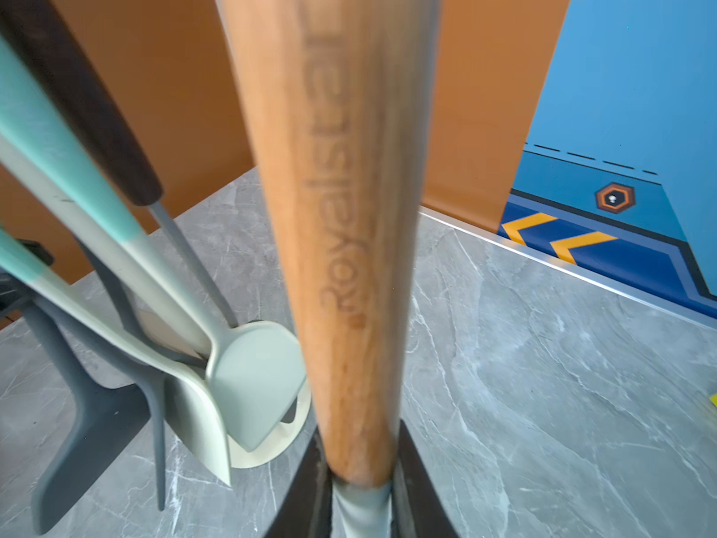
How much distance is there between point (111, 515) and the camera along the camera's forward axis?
13.06 inches

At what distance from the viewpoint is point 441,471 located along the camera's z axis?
328 millimetres

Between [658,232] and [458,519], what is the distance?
1.446 ft

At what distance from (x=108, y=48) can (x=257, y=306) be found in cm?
48.6

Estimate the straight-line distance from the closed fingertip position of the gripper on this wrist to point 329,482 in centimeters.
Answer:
2.9

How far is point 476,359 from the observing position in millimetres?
404

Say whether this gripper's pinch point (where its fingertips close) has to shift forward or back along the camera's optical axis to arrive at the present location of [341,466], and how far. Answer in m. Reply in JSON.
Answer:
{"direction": "back", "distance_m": 0.027}

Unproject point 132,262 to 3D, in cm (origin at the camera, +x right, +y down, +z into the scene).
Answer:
(-12.3, -0.3, 16.6)

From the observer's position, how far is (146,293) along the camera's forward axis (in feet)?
0.629

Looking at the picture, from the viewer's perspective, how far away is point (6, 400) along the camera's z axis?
1.393 feet

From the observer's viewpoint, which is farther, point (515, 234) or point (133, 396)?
point (515, 234)

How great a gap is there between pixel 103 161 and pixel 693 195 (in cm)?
58.7

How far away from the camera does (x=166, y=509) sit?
33.0 cm

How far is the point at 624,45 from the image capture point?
33.1cm

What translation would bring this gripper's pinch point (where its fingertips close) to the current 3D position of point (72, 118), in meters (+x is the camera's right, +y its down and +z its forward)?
(-0.119, -0.107, 0.028)

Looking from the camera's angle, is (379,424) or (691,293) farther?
(691,293)

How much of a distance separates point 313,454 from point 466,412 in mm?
344

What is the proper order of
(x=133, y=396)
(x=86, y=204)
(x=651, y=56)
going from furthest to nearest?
(x=651, y=56) → (x=133, y=396) → (x=86, y=204)

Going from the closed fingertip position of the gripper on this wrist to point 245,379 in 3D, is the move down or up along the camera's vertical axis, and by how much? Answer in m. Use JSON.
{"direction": "down", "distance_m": 0.040}

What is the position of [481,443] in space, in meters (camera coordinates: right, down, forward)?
(0.139, 0.183, 0.342)

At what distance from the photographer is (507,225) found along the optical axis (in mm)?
554

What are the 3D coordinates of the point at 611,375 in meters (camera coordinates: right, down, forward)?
(0.315, 0.124, 0.374)

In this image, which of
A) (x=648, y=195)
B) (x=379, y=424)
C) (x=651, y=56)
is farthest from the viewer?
(x=648, y=195)

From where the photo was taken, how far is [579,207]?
459mm

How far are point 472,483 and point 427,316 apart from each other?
7.72 inches

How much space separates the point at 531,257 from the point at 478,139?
0.676 feet

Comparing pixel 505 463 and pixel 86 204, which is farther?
pixel 505 463
